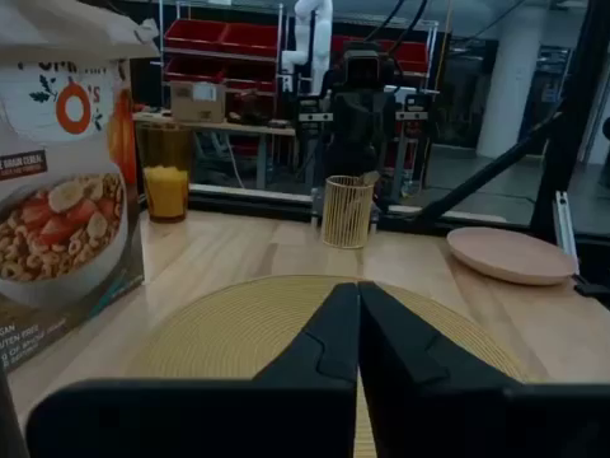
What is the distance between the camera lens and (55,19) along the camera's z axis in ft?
0.986

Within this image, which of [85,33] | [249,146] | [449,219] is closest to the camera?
[85,33]

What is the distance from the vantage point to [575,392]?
0.034m

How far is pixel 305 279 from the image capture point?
543 millimetres

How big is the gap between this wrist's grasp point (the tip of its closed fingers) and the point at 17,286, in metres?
0.329

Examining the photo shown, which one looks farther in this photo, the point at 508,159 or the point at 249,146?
the point at 249,146

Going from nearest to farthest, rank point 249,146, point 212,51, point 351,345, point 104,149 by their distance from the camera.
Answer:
point 351,345, point 104,149, point 212,51, point 249,146

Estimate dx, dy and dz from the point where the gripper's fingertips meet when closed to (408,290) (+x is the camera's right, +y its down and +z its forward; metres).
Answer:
(0.120, 0.060, 0.422)

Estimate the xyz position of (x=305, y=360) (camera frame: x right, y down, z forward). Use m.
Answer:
(0.000, 0.021, 0.065)

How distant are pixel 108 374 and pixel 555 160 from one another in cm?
73.6

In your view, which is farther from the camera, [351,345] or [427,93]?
[427,93]

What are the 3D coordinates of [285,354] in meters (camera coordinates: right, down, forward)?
(-0.003, 0.021, 0.068)

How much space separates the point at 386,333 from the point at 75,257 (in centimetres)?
37.6

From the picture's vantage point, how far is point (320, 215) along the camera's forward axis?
0.746m

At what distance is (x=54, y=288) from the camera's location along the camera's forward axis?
365 millimetres

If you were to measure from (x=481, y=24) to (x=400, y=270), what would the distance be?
5793 millimetres

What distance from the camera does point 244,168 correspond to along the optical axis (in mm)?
3681

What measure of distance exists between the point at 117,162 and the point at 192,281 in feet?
0.572

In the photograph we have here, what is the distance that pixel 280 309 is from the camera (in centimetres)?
46.9

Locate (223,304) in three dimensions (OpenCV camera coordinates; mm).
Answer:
(-92, 86, 469)

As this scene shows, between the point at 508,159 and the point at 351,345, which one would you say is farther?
the point at 508,159

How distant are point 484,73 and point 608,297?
5550mm

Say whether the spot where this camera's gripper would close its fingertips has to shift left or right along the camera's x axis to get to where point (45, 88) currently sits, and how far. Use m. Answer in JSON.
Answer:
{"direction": "left", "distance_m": 0.207}

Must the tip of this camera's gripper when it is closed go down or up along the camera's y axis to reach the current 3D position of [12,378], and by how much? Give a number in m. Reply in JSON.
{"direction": "down", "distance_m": 0.100}

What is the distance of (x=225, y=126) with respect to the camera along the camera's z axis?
109.83 inches

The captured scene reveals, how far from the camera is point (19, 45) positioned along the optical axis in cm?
28.0

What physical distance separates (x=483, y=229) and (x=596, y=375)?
380 mm
